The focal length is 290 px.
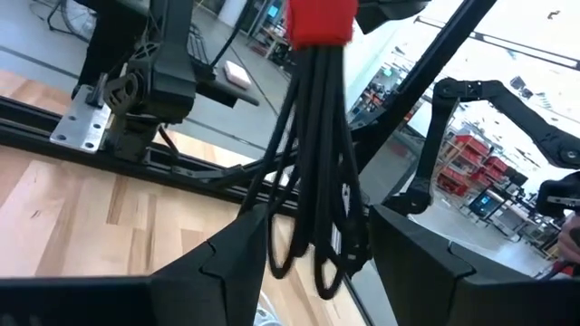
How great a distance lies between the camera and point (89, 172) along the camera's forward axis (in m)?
0.376

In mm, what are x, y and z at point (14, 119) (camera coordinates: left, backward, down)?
(348, -363, -59)

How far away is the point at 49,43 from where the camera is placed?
2191mm

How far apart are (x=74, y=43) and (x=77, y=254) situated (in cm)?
287.8

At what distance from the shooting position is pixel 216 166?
0.537 meters

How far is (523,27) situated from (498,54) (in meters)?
0.335

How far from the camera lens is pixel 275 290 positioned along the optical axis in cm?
39.7

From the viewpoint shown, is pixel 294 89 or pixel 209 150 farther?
pixel 209 150

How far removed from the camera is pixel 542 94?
3.267 m

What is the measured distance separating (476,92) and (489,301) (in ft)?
2.407

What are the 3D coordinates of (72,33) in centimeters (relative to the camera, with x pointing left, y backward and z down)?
(189.0, -249.5, -114.6)

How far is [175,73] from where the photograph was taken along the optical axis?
0.363 meters

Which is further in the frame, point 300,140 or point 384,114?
point 384,114

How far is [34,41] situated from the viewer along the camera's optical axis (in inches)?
82.59

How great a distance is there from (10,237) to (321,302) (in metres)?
0.366

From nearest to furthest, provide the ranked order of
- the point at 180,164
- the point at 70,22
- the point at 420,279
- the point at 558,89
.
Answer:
1. the point at 420,279
2. the point at 180,164
3. the point at 70,22
4. the point at 558,89

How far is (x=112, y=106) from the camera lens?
1.211 feet

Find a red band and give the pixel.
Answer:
(319, 21)
